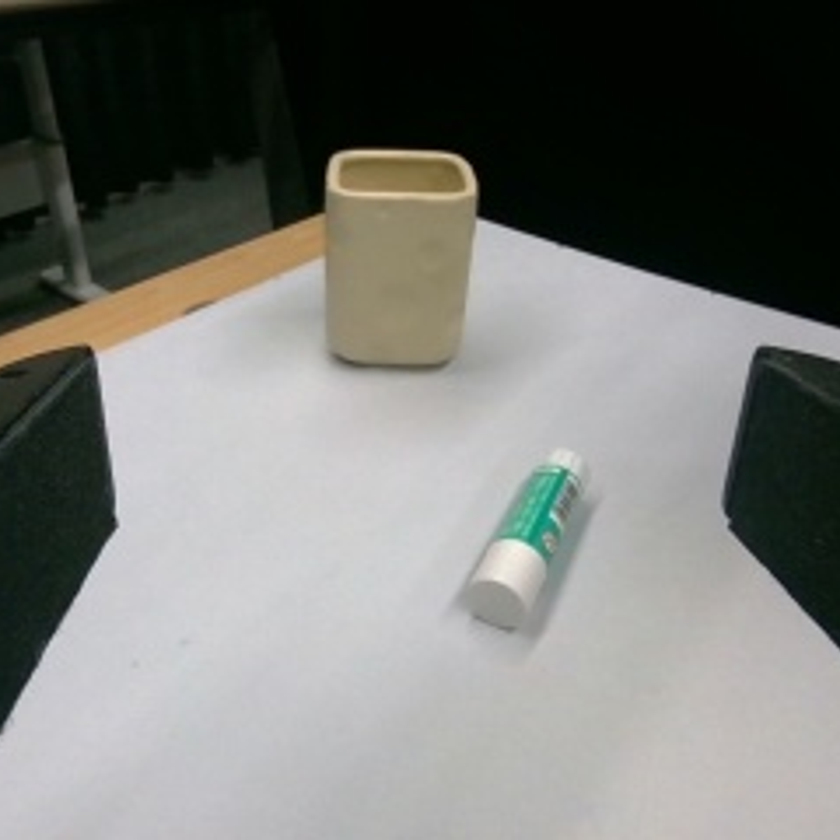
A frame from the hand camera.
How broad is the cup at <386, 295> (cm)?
approximately 7.8 cm

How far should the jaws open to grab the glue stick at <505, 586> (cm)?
approximately 2.2 cm

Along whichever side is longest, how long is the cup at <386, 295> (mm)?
approximately 128 mm

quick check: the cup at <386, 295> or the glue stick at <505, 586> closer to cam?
the glue stick

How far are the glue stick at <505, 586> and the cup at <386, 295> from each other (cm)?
approximately 19.3 cm

